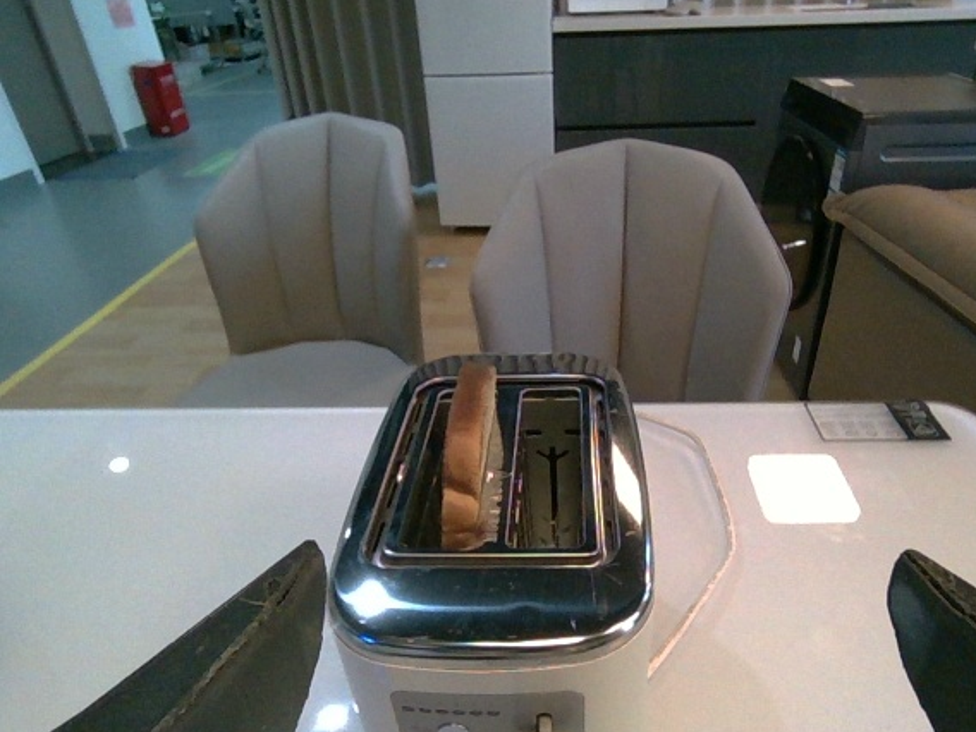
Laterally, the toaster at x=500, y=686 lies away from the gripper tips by 29 millimetres left.
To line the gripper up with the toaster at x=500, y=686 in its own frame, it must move 170 millimetres down.
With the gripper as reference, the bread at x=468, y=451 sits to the left.
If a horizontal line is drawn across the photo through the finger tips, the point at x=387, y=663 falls below it.
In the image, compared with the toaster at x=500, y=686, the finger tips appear higher.
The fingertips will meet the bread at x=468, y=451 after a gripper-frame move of 49 millimetres left, 113 millimetres down and 207 millimetres forward.
